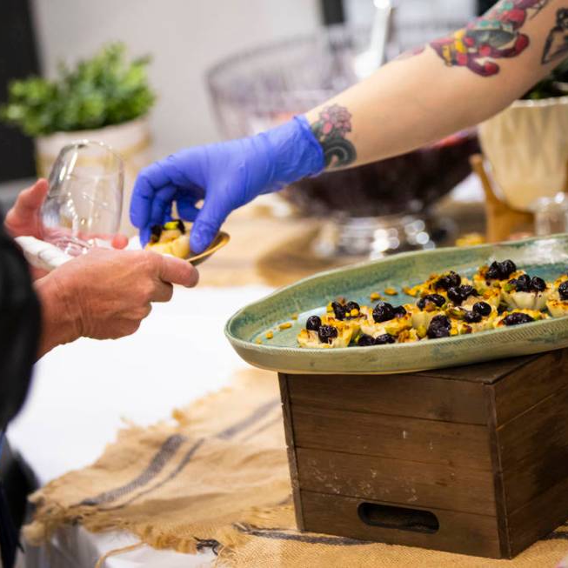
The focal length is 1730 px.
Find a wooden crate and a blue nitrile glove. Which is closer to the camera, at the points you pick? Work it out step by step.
Wooden crate: at (481, 443), depth ≈ 140.2 cm
Blue nitrile glove: at (223, 177), depth ≈ 172.5 cm
Comparison: 140.2 < 172.5
Answer: wooden crate
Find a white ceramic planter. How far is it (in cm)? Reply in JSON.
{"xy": [537, 143], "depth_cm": 195.1}
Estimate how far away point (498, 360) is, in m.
1.410
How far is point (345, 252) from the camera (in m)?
2.176
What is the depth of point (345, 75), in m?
2.465
